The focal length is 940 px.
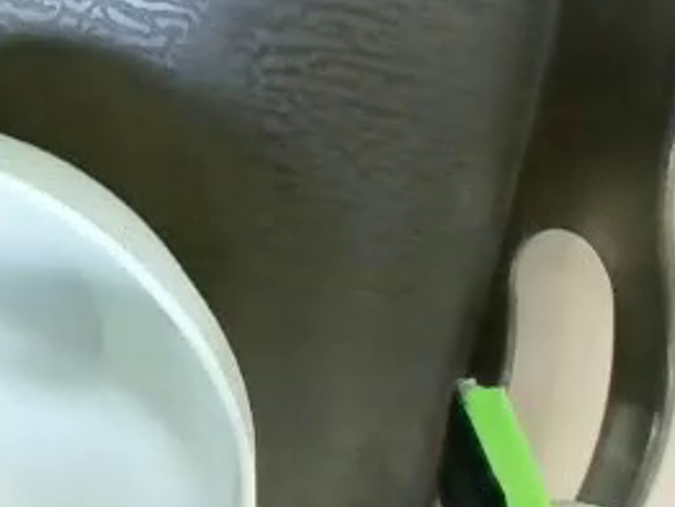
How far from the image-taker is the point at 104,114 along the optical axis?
164mm

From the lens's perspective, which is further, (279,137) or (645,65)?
(279,137)

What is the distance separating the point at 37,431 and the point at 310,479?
6.2cm

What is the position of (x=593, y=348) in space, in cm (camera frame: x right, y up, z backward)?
(5.1, -1.9, -17.9)

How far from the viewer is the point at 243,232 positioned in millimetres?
177

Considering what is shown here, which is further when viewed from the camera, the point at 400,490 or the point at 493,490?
the point at 400,490

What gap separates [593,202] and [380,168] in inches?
1.57

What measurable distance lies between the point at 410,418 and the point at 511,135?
0.064 metres

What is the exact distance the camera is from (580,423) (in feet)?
0.608

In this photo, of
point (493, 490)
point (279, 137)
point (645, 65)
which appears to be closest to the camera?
point (493, 490)

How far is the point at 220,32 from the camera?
0.520 feet

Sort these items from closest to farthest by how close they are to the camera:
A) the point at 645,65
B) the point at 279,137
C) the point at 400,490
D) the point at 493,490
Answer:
the point at 493,490 < the point at 645,65 < the point at 279,137 < the point at 400,490

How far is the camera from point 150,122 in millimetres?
166

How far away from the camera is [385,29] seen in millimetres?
161

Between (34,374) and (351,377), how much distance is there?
6.4 cm

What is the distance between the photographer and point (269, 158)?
0.559 feet

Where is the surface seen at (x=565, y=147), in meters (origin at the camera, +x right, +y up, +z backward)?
(0.041, 0.018, -0.165)

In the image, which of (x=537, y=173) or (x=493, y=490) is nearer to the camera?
(x=493, y=490)

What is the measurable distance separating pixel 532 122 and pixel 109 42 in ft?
0.257

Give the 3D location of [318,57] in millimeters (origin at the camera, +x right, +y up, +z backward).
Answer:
(-3, 34, -163)

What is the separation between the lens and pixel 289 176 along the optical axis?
0.172 metres

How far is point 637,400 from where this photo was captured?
0.528 feet
